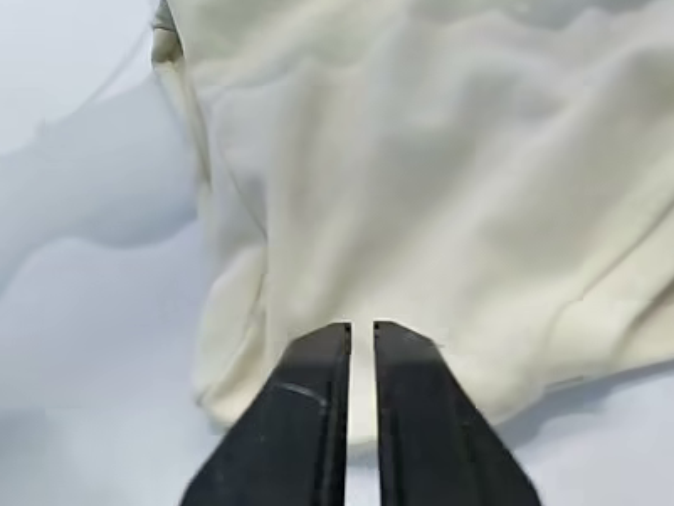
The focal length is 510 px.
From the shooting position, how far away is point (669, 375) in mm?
141

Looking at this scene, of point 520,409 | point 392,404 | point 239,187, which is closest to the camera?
point 392,404

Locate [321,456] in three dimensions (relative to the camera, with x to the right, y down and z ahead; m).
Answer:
(-0.002, 0.025, 0.060)

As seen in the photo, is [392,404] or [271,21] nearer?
[392,404]

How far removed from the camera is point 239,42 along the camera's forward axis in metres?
0.228

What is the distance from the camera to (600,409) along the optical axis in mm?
139

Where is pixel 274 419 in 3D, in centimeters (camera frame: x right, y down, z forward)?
(-0.8, 2.2, 6.6)

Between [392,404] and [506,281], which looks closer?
[392,404]

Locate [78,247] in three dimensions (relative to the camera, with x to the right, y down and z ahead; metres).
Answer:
(-0.101, -0.001, 0.208)

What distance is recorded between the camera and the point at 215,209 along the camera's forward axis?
19.3 centimetres

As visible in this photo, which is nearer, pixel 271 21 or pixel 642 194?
pixel 642 194

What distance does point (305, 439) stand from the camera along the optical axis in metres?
0.063

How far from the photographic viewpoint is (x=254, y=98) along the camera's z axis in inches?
8.19

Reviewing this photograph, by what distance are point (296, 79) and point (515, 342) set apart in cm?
12.8

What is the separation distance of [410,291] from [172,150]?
0.395 feet

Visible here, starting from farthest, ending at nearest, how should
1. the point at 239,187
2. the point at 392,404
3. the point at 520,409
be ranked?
the point at 239,187, the point at 520,409, the point at 392,404

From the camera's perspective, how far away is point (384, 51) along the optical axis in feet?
0.666

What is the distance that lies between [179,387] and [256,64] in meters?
0.132

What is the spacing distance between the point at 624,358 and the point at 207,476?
0.129 metres

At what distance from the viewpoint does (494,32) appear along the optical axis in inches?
7.97

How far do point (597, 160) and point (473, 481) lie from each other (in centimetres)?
13.9

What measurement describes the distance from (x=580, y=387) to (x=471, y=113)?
3.94 inches

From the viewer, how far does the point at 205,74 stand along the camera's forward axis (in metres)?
0.224
